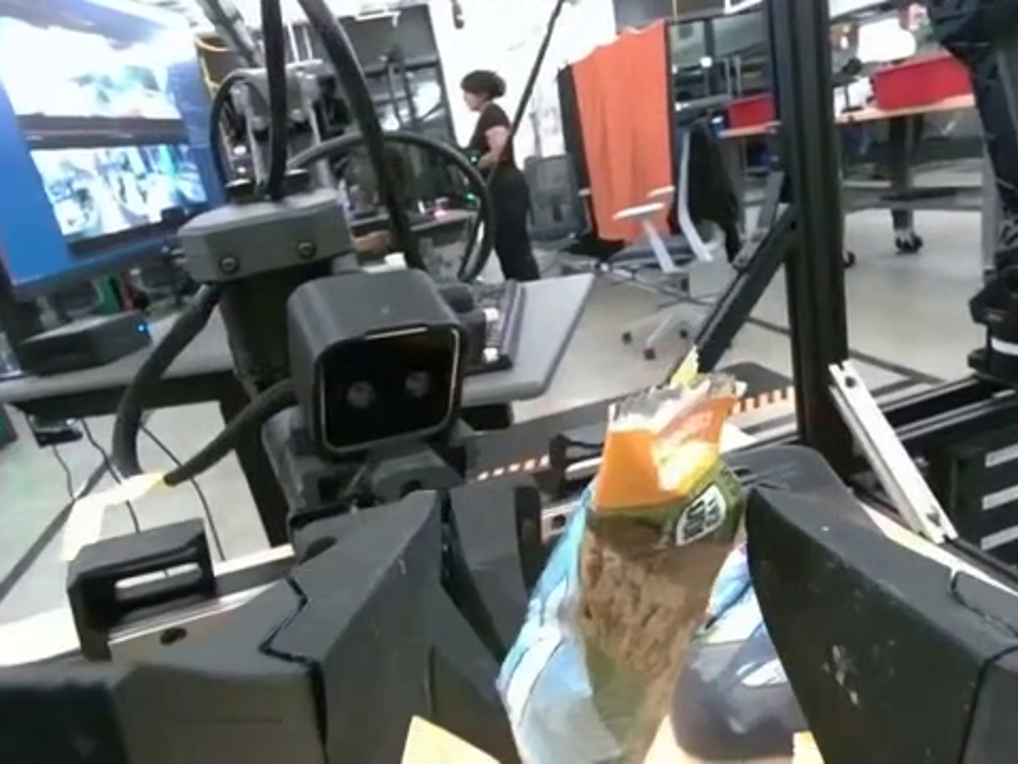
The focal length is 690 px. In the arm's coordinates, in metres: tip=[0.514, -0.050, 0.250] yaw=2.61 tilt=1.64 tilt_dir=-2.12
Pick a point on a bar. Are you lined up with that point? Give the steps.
Bar: pixel (637, 557)
Spot straight below the gripper: (620, 671)
Offset right in the picture ≈ 0.006 m
Offset up in the picture ≈ -0.012 m, ignoring height (the point only appears above the landing spot because of the viewpoint)
Picture right, in the arm's axes = (cos(yaw), sin(yaw)) = (cos(2.61), sin(2.61)) = (-0.862, 0.507)
Picture up, in the arm's axes = (-sin(yaw), cos(yaw)) = (-0.507, -0.862)
Move = offset right × picture right + offset up × picture up = 0.006 × (-0.862, 0.507) + (-0.012) × (-0.507, -0.862) = (0.001, 0.013) m
Goal = tip + move = (0.514, -0.050) + (0.001, 0.013) = (0.515, -0.037) m
Length of the move = √(0.001² + 0.013²) = 0.013 m
Lined up (within 0.02 m)? 0.013 < 0.02, so yes
